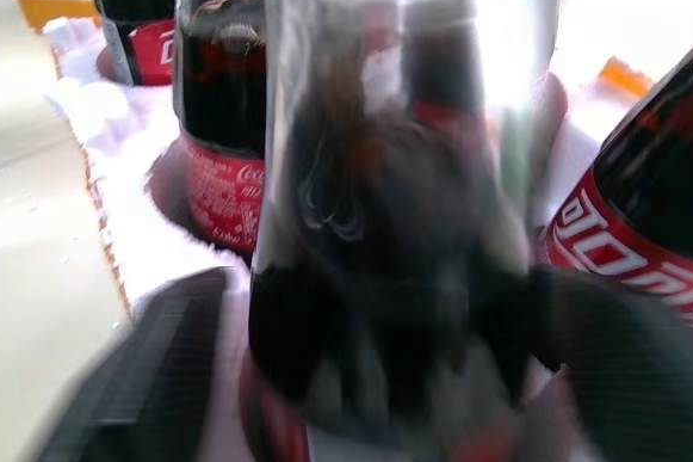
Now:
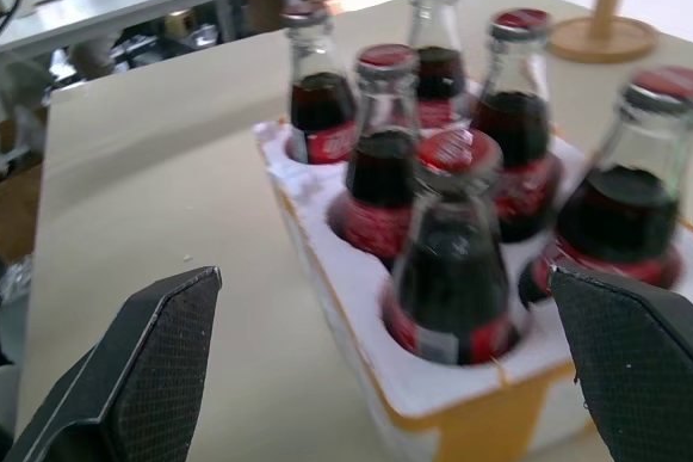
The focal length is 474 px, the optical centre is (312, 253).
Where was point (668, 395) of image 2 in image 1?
on the gripper
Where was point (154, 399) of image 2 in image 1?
on the gripper
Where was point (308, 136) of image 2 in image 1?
[126, 33]
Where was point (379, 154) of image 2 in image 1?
[231, 34]
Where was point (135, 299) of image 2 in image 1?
on the gripper
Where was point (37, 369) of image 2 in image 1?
out of view
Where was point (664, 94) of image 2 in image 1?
out of view
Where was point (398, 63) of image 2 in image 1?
out of view
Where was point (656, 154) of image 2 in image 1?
out of view
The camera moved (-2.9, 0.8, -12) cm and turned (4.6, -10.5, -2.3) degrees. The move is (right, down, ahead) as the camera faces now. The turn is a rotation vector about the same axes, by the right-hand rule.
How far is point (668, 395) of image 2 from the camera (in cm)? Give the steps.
Same point in image 1: it moves with the camera, so can't triangulate
Depth: about 6.6 cm
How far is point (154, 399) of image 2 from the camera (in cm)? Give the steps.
Same point in image 1: it moves with the camera, so can't triangulate
Depth: about 6.7 cm
